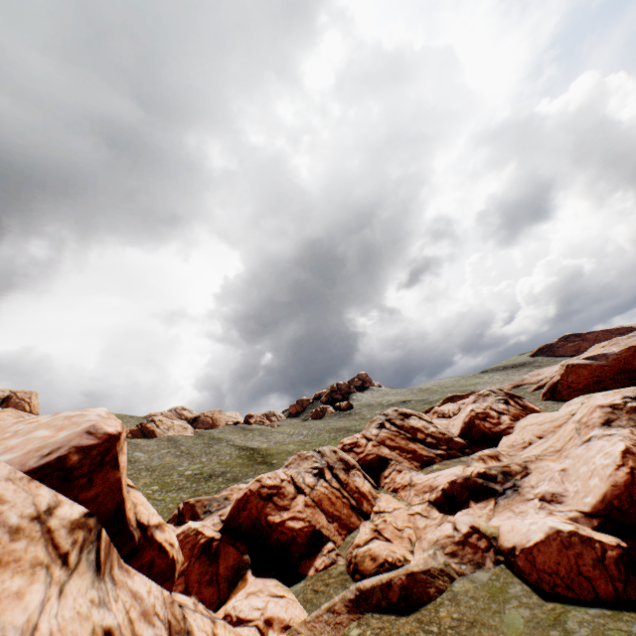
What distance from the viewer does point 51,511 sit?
7.00m

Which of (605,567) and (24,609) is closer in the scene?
(24,609)

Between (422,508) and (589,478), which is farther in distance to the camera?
(422,508)

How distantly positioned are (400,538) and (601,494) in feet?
43.3

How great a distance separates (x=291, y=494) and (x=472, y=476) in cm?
1575

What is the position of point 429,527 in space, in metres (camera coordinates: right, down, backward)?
(8.78, 16.44, -24.98)

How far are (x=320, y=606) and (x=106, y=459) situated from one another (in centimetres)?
1717

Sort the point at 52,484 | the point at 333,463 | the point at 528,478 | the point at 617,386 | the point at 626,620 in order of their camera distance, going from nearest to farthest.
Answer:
the point at 52,484
the point at 626,620
the point at 528,478
the point at 333,463
the point at 617,386

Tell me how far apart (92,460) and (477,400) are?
49.3m

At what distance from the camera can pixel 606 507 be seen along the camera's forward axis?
1784cm

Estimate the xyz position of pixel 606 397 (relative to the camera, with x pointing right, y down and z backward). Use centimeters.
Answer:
(2426, 672, -2672)

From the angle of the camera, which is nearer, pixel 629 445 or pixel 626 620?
pixel 626 620

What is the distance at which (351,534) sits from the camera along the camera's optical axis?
27.1 meters

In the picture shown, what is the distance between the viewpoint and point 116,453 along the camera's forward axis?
11461 millimetres

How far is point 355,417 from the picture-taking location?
258ft

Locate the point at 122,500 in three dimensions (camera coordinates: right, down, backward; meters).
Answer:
(-7.06, 6.59, -11.49)

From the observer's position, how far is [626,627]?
13.5m

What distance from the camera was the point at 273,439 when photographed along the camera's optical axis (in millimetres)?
69688

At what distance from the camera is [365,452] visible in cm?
4078

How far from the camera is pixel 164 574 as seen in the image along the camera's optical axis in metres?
12.9

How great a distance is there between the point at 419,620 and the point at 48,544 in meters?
18.8

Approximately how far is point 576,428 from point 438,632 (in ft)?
62.4

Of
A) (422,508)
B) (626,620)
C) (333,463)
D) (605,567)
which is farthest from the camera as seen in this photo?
(333,463)
